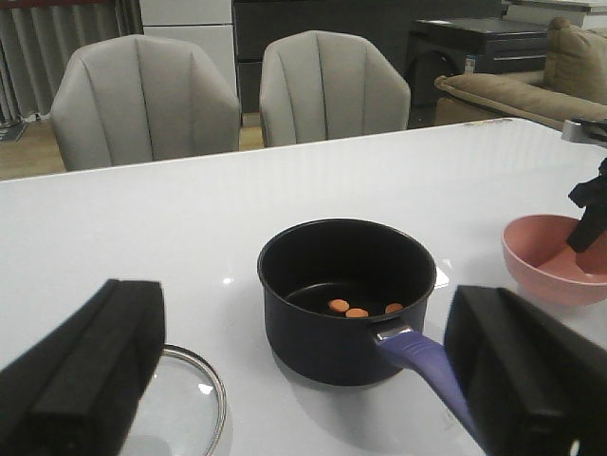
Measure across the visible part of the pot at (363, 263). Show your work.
True span ≈ 16.2 cm
Edges: (351, 385), (400, 232)
Span in the image = sqrt((400 - 351)^2 + (385 - 232)^2) = 161 px
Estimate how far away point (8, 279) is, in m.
0.57
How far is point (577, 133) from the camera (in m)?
0.53
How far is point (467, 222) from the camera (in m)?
0.70
